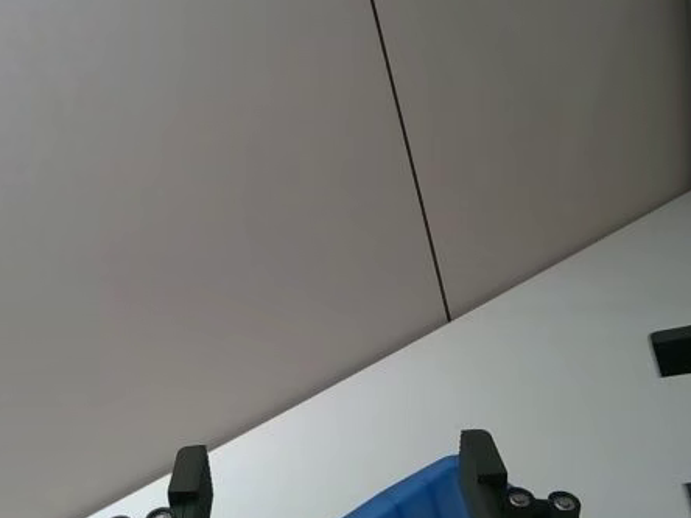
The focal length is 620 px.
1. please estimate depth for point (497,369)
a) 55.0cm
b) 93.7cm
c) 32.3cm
a
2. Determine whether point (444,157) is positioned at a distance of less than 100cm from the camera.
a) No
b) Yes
b
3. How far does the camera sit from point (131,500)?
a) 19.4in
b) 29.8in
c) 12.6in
a
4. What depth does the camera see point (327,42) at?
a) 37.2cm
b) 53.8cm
b
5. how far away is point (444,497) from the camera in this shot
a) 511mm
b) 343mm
b
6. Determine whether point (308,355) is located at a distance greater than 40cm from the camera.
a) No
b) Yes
b
